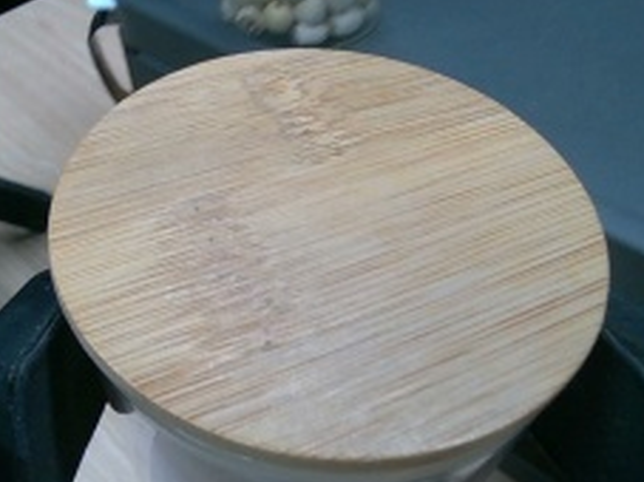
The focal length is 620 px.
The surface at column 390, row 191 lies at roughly 7 centimeters from the camera.
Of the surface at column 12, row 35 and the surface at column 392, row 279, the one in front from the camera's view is the surface at column 392, row 279.
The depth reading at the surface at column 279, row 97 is 7 centimeters.
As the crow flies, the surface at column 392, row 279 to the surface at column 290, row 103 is 3 centimeters.
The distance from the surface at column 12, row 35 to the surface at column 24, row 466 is 48 centimeters.
